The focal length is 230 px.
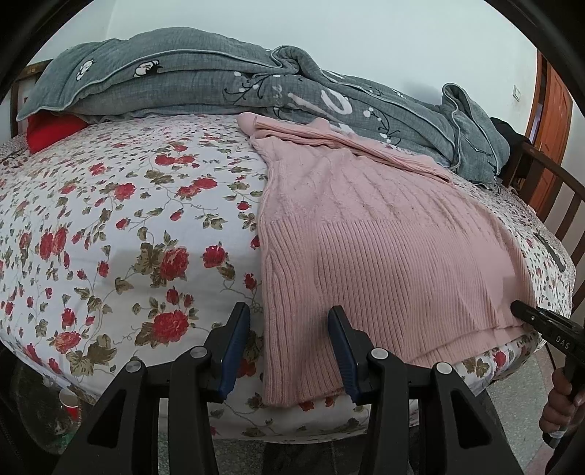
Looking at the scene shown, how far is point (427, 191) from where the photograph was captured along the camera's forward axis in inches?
8.85

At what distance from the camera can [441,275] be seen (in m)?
0.137

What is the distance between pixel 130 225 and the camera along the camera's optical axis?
12.3 cm

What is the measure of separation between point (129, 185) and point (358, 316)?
194 millimetres

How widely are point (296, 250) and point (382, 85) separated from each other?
0.955 metres

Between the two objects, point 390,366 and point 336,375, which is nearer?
point 390,366

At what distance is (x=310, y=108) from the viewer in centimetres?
49.2

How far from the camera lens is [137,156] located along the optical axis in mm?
186

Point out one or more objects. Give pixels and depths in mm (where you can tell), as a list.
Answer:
- red cup (69, 402)
- grey quilt (256, 80): 442 mm
- pink ribbed knit sweater (380, 256): 132 mm
- red pillow (47, 128)
- bed (109, 227): 118 mm

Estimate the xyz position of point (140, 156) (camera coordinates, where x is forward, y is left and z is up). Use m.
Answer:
(0.187, 0.159, 0.104)

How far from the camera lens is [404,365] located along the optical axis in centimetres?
6.8

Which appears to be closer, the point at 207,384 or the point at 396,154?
the point at 207,384

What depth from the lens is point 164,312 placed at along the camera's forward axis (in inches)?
4.43

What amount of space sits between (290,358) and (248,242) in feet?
0.232

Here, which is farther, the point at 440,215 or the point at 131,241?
the point at 440,215

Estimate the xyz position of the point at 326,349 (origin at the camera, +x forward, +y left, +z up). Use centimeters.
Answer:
(10.7, -1.9, -4.9)

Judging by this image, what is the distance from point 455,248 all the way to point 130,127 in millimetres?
581

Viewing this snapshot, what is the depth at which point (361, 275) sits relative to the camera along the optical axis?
125 mm
